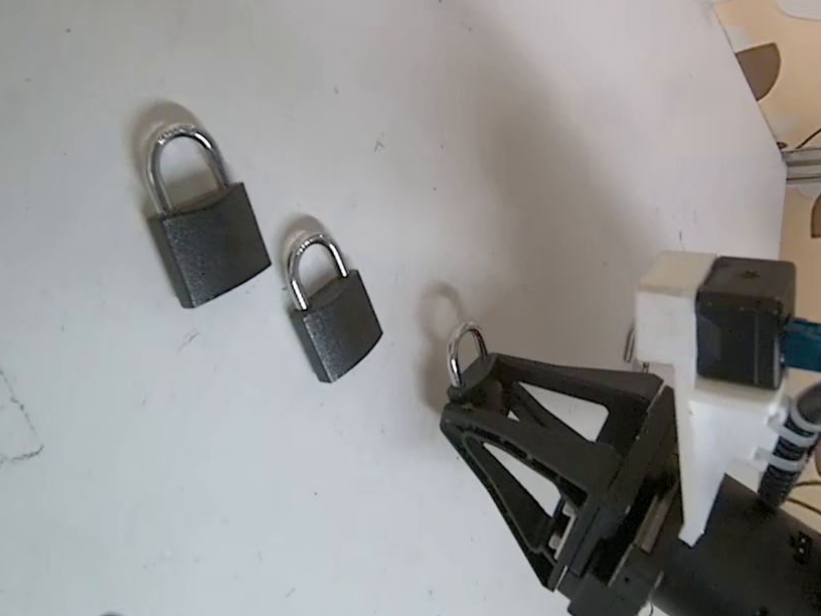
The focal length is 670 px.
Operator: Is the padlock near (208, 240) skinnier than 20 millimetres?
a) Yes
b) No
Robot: b
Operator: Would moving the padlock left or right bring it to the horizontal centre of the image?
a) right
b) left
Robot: a
